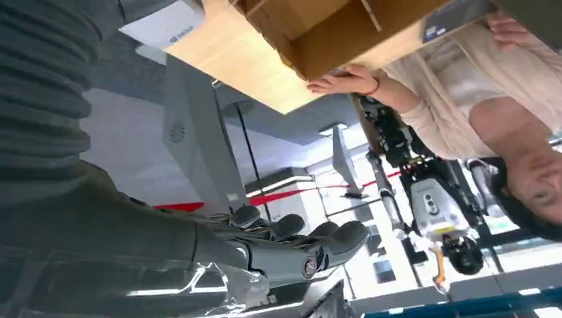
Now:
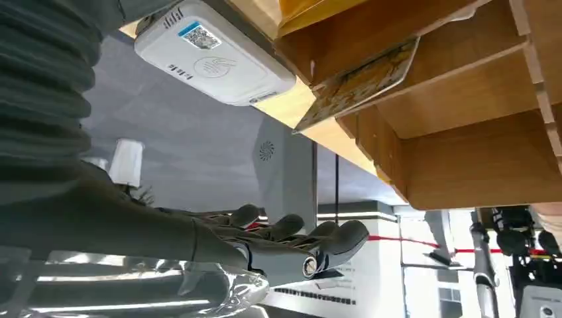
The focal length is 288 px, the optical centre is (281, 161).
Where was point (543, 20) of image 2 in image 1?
out of view
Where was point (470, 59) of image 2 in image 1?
out of view
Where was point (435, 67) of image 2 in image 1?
out of view
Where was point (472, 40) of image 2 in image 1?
out of view
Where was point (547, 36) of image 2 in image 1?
out of view
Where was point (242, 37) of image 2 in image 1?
out of view
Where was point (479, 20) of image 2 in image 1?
out of view
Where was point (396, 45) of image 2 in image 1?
out of view
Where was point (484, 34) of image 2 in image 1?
out of view
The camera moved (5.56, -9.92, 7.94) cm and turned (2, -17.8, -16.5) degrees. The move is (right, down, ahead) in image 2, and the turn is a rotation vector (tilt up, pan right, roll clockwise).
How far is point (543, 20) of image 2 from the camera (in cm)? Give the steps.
Match in image 1: out of view, so can't triangulate
Depth by eye: about 14.8 cm
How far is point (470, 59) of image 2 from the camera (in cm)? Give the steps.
Match in image 1: out of view, so can't triangulate
Depth by eye: about 12.8 cm
